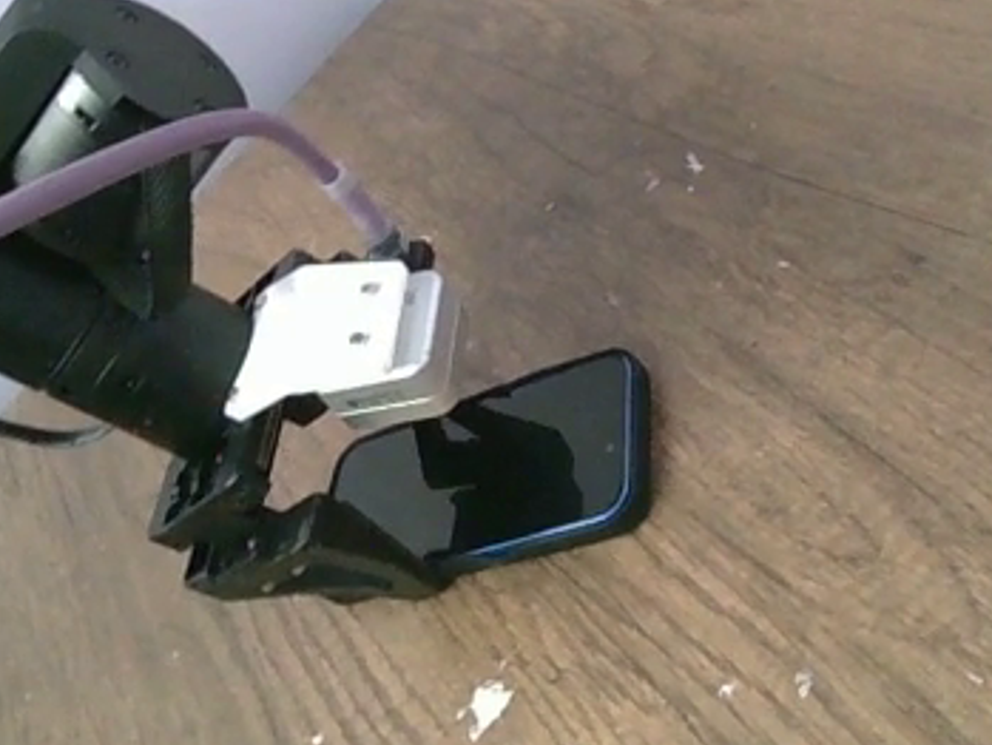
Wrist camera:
### How much do the fingers need to go left or right to get in line with the phone near column 530, row 470?
1.4 centimeters right.

### Can you tell how far the phone near column 530, row 470 is from the camera?
40.8 centimeters.

